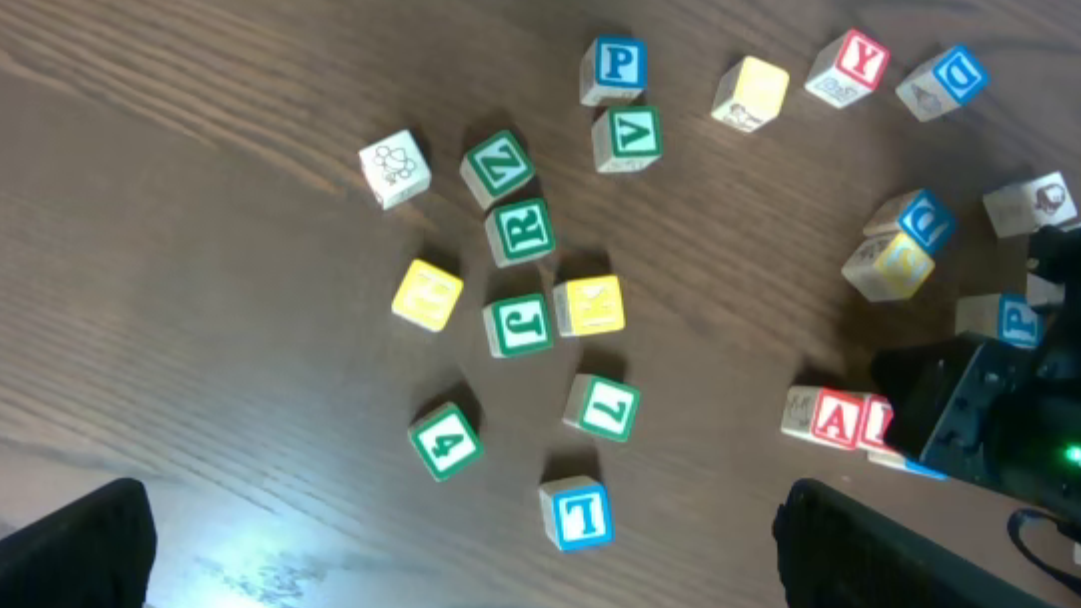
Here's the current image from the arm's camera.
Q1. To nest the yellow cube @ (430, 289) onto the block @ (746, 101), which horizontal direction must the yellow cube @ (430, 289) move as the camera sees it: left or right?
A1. right

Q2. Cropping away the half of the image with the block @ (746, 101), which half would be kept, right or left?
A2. left

